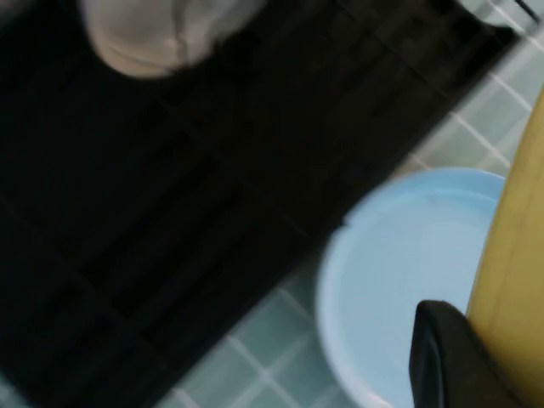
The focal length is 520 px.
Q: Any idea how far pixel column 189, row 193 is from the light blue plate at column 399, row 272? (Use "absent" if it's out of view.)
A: 0.175 meters
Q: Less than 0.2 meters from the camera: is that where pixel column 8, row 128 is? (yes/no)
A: no
